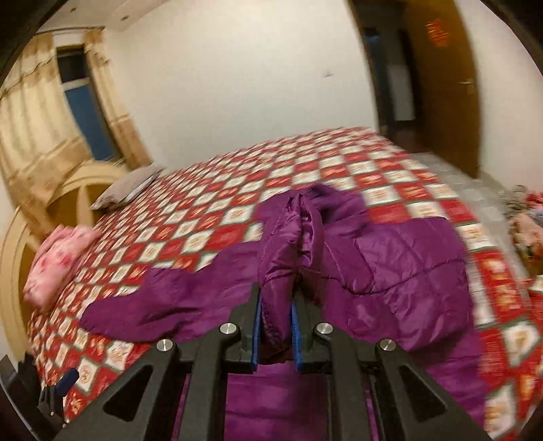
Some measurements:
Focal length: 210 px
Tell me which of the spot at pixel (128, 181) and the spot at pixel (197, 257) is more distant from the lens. The spot at pixel (128, 181).
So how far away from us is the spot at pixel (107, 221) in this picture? Depth: 104.2 cm.
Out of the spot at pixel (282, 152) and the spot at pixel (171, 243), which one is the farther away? The spot at pixel (282, 152) is the more distant one.
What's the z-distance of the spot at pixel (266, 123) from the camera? Approximately 186.6 cm.
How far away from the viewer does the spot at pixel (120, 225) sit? 86.4 cm or so.
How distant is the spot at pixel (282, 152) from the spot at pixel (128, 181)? 111.7 cm
